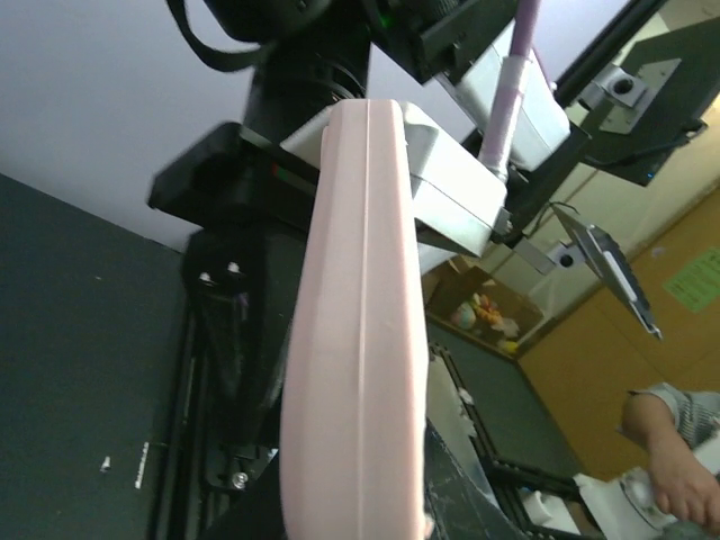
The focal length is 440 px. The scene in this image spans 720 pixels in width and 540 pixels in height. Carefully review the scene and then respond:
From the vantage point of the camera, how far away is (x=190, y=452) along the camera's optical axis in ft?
1.398

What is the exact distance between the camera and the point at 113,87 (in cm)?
55.9

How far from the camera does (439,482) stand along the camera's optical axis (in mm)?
69

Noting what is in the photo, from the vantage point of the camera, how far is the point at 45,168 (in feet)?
1.960

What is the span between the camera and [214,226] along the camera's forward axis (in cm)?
17.2

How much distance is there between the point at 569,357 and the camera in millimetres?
3557

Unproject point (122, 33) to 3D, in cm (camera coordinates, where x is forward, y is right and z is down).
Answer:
(52.8, -28.9, -29.0)

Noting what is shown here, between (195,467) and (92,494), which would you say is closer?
(92,494)

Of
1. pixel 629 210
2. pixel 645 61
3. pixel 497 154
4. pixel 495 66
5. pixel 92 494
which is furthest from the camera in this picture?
pixel 629 210

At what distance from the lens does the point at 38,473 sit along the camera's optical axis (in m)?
0.334

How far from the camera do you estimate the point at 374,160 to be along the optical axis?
0.298 ft

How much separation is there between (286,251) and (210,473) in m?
0.349

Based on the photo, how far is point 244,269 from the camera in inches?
6.54

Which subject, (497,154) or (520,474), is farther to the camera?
(520,474)

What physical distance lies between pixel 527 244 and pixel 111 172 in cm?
68.7

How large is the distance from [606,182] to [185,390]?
325.5cm

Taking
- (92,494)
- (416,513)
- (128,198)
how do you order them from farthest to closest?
(128,198)
(92,494)
(416,513)

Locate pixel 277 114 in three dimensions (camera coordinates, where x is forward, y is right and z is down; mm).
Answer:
(190, -36, -68)

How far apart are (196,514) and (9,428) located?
165mm

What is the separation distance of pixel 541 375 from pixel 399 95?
3.522m

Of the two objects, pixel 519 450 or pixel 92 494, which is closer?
pixel 92 494

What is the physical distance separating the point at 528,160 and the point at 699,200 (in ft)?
12.308

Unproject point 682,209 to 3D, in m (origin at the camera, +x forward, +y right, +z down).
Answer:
(3.280, 2.408, -0.474)
